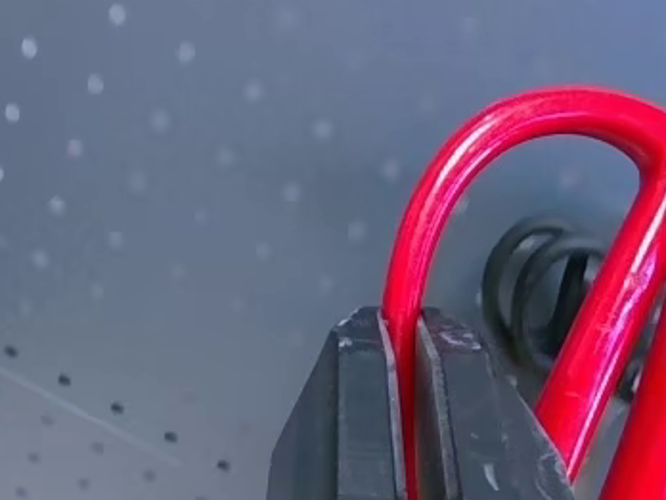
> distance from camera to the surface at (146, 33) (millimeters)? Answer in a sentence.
The estimated depth of the surface at (146, 33) from the camera is 238 millimeters.
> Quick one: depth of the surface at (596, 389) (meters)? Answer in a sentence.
The z-distance from the camera to the surface at (596, 389) is 0.110 meters.
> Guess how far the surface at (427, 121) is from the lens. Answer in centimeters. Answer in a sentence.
The distance from the camera to the surface at (427, 121) is 23.1 centimeters.
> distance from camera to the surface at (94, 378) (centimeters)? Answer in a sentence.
The surface at (94, 378) sits 29.7 centimeters from the camera.
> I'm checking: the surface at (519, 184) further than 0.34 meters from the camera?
Nope
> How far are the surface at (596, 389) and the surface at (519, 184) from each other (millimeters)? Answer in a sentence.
The distance separating the surface at (596, 389) and the surface at (519, 184) is roughly 131 millimeters.
